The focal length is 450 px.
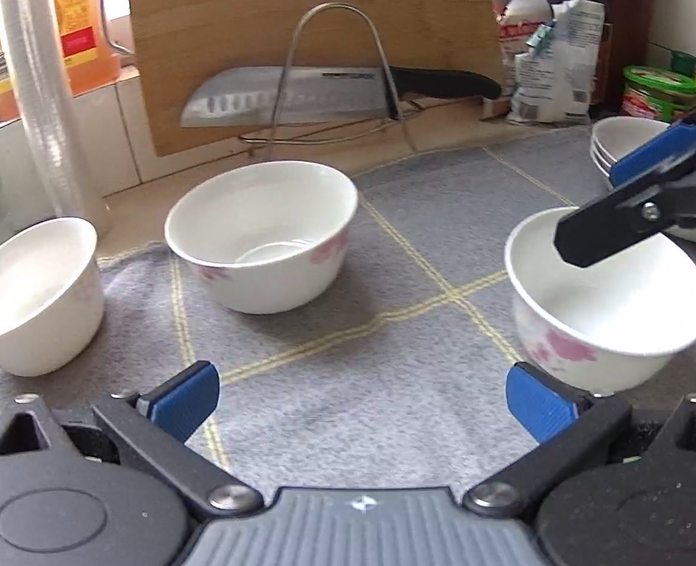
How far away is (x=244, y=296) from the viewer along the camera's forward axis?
8.83 inches

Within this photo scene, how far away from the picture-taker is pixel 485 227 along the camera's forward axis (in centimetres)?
31.0

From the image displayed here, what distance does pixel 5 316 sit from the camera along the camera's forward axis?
0.229 meters

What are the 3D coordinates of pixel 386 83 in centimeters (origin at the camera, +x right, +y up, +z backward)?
(3.2, 17.1, -35.6)

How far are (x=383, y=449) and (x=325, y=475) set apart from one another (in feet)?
0.092

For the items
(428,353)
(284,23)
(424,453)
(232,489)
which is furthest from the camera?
(284,23)

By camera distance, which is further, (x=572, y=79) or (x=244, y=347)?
(x=572, y=79)

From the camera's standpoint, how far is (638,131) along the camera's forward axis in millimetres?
352

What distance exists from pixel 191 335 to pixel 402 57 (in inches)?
11.71

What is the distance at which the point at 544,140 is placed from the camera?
424 mm

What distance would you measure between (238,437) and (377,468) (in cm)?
6.6

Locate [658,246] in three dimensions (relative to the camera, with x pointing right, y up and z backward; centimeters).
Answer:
(17.3, 1.8, -20.6)

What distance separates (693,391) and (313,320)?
8.73 inches

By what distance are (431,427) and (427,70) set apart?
30.9cm

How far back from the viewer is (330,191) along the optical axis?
0.269m

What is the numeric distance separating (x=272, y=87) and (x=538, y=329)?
0.267 m

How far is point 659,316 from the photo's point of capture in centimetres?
19.9

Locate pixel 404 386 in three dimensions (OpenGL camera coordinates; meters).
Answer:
(0.027, -0.051, -0.214)

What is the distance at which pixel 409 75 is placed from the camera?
358 millimetres

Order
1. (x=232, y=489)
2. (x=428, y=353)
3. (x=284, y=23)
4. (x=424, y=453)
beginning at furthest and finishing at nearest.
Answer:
(x=284, y=23) → (x=428, y=353) → (x=424, y=453) → (x=232, y=489)

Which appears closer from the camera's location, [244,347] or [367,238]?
[244,347]

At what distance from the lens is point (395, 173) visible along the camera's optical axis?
376 mm

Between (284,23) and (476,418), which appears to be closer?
(476,418)
